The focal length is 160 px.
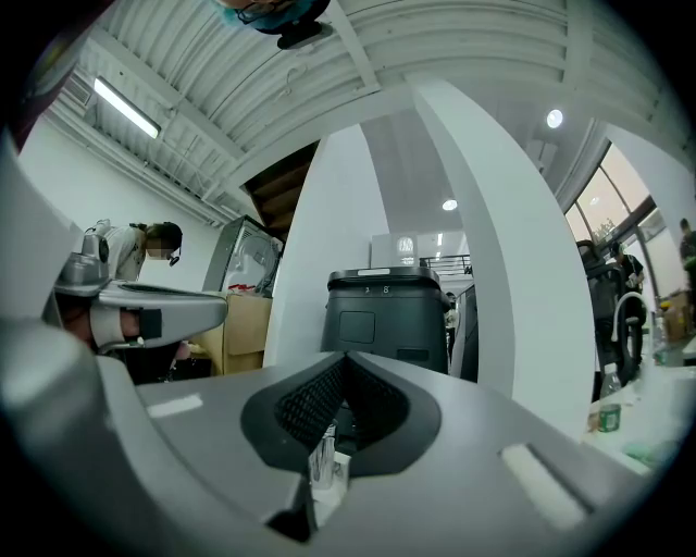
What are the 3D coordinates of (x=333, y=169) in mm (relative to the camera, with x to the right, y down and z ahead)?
(-128, -896, 1266)

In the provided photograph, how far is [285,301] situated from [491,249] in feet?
2.57

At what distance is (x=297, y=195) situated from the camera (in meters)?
1.89

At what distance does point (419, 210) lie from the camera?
14.490 feet

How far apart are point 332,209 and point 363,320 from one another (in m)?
0.91

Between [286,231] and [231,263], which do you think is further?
[286,231]

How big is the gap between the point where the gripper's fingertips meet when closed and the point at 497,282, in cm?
37.5

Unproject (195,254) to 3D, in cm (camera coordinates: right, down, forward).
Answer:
(-274.4, -36.6, 232.5)

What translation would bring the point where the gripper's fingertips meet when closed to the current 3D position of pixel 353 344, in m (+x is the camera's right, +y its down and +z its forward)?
(0.029, 0.223, 0.517)

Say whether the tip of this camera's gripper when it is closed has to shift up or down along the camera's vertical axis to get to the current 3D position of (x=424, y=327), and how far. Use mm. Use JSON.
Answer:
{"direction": "down", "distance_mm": 144}

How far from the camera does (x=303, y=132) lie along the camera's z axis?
47.09 inches

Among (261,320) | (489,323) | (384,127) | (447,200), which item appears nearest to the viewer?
(489,323)

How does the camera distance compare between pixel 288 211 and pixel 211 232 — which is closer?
pixel 288 211

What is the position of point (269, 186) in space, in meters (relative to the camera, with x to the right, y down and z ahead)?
(-1.035, -1.150, 1.894)

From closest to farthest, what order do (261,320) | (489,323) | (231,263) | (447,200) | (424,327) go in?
(489,323)
(424,327)
(261,320)
(231,263)
(447,200)

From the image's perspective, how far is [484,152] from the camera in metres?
0.32

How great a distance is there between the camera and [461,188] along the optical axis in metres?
0.45

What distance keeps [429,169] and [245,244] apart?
4004 millimetres

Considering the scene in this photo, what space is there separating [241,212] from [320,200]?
2233 millimetres

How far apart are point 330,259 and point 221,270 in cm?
103.9

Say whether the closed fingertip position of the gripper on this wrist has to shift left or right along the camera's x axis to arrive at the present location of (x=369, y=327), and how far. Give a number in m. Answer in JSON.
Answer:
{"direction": "right", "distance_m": 0.088}

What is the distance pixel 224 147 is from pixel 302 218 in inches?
63.68

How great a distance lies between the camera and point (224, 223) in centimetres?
254.7

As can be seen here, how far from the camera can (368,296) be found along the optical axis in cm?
67.1

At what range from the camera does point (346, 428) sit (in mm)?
494

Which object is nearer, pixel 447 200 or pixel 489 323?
pixel 489 323

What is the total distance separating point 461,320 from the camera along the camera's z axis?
0.81 m
